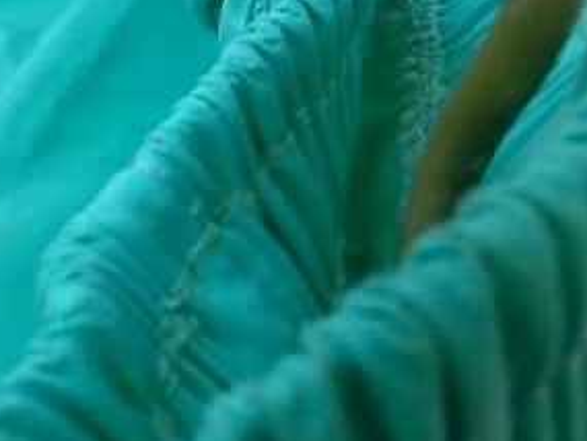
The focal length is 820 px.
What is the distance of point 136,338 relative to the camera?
0.313 feet

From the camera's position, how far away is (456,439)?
0.071 meters

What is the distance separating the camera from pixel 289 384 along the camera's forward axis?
2.72 inches

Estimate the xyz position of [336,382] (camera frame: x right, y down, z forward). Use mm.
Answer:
(4, 14, 68)

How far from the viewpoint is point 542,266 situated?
0.247ft

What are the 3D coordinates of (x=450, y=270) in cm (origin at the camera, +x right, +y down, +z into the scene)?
(1.4, 0.5, 7.3)

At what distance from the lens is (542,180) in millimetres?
82

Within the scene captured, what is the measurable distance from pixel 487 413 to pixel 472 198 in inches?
0.87

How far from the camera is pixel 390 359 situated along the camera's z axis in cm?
6.8

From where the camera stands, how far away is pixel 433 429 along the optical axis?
6.9cm

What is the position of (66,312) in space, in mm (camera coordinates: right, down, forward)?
(-27, 11, 95)

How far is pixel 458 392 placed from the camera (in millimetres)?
69

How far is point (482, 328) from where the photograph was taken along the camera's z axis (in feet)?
0.232
